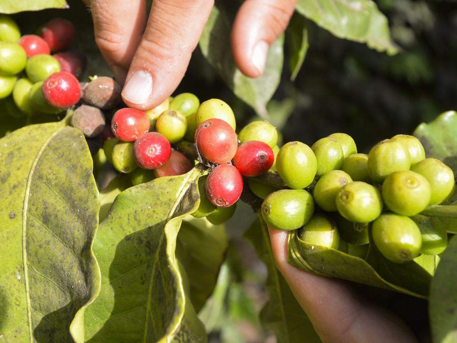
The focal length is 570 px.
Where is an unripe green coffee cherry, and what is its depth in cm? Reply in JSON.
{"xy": [287, 209], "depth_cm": 16.9}
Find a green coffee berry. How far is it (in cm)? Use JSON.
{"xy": [396, 238], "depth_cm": 15.5}
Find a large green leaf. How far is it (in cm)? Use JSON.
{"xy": [145, 278], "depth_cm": 17.0}
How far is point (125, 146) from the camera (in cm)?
19.2
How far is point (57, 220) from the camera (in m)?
0.177
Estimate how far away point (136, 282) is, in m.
0.171
